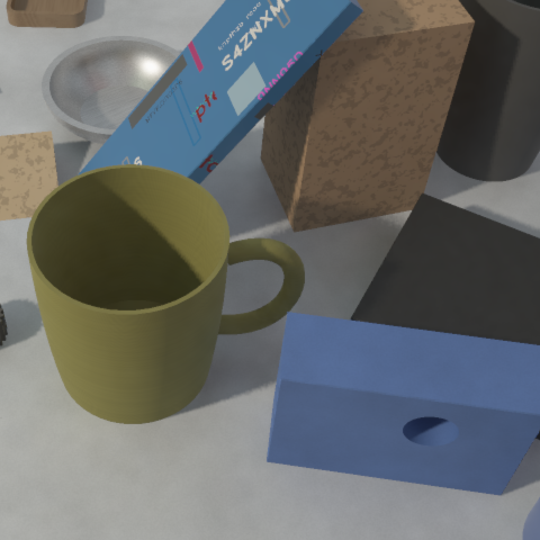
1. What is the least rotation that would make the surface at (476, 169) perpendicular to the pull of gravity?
83°.
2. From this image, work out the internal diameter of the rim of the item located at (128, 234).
8 centimetres.
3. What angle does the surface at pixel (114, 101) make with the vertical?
90°.
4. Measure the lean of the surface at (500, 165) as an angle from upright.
7°.
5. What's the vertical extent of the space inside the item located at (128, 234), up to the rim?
9 centimetres.
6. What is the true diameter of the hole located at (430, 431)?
2 centimetres.
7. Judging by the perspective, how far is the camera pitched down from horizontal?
50°.
